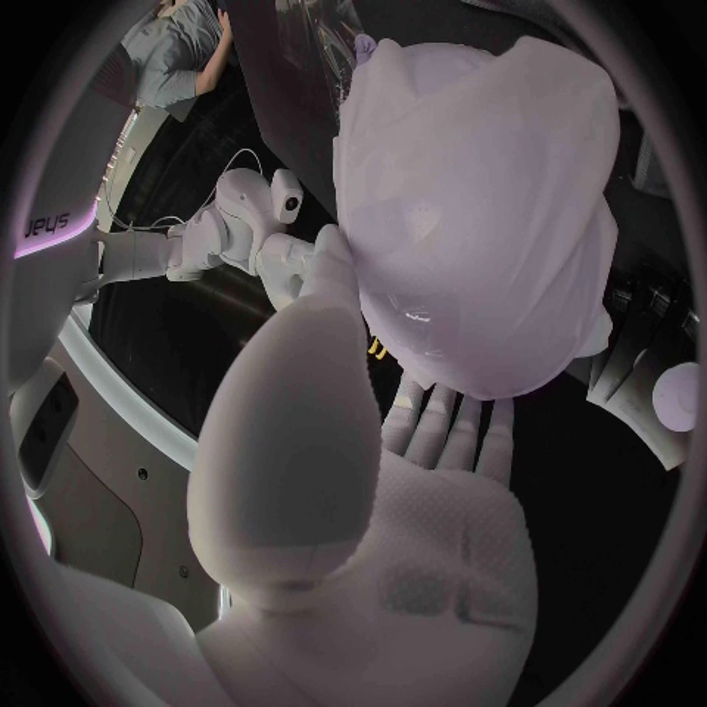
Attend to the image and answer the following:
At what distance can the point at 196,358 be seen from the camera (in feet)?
3.387

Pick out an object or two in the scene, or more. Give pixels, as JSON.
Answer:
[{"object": "pale sheet mask", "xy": [488, 208]}]

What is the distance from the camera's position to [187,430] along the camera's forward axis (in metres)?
1.156

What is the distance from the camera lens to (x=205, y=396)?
112.9 cm
